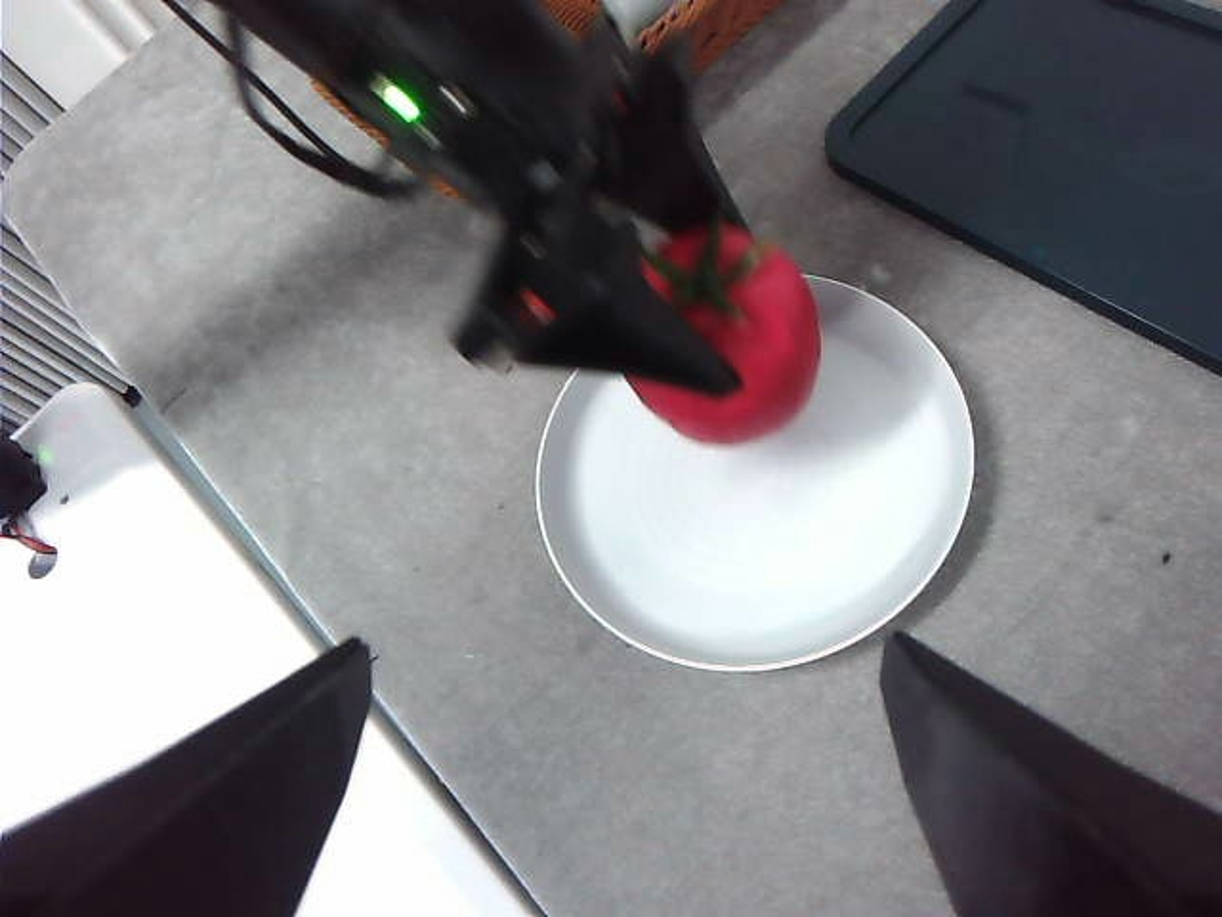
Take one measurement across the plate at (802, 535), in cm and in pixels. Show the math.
Real size ≈ 18.2 cm
Edges: (560, 575), (967, 404)
Size in the image = √((967 - 560)² + (575 - 404)²) = 441 px
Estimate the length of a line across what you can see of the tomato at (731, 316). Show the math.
Real size ≈ 8.1 cm
Edges: (714, 444), (744, 228)
Size in the image = √((744 - 714)² + (444 - 228)²) = 218 px
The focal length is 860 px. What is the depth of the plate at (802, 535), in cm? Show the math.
Distance = focal length · real size / size in the image = 860 · 18.2 / 441 = 35.5 cm
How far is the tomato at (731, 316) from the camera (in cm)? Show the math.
Distance = focal length · real size / size in the image = 860 · 8.1 / 218 = 32.0 cm
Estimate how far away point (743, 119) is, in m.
0.471
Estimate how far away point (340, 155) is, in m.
0.552
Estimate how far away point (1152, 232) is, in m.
0.368
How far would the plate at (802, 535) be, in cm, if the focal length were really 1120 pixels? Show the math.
Distance = focal length · real size / size in the image = 1120 · 18.2 / 441 = 46.2 cm
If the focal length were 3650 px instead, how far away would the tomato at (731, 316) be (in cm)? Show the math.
Distance = focal length · real size / size in the image = 3650 · 8.1 / 218 = 135.6 cm
